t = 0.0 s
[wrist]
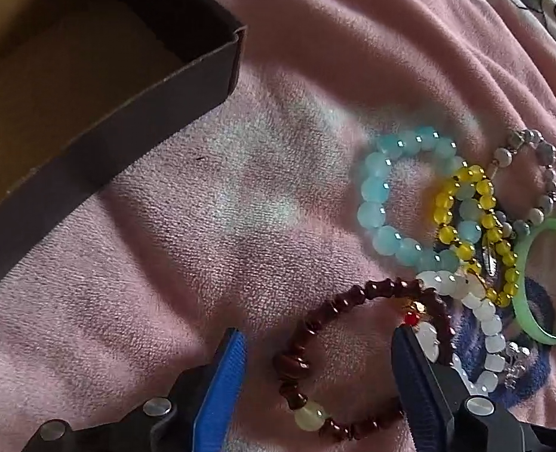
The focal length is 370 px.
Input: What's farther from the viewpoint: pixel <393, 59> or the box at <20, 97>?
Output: Pixel <393, 59>, by depth.
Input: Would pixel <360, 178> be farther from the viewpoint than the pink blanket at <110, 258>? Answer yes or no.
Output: Yes
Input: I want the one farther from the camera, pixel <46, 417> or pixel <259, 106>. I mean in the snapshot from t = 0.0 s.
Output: Pixel <259, 106>, I'd say.
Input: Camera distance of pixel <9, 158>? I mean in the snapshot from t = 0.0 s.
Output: The camera is 116 millimeters from pixel <9, 158>.
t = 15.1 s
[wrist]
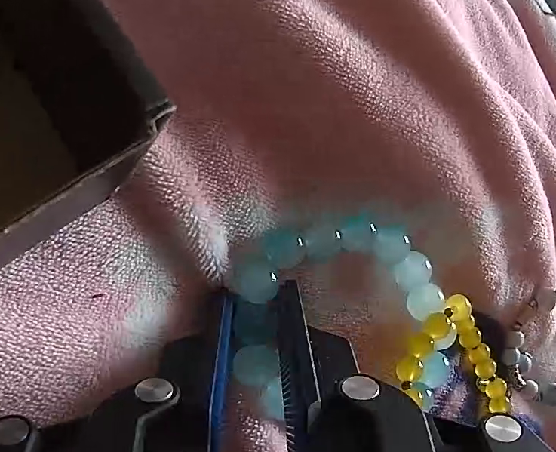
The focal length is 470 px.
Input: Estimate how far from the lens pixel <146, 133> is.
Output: Maybe 69 millimeters.
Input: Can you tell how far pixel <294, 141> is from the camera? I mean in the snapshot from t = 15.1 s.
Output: 118 millimeters, roughly.
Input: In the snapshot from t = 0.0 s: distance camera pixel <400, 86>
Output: It's 153 millimeters away.
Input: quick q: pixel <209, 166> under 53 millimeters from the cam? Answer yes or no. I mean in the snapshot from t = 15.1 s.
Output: No
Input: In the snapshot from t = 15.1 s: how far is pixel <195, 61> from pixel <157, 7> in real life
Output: They're about 17 millimeters apart.
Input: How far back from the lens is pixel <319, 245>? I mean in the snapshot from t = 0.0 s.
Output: 136 millimeters, roughly.
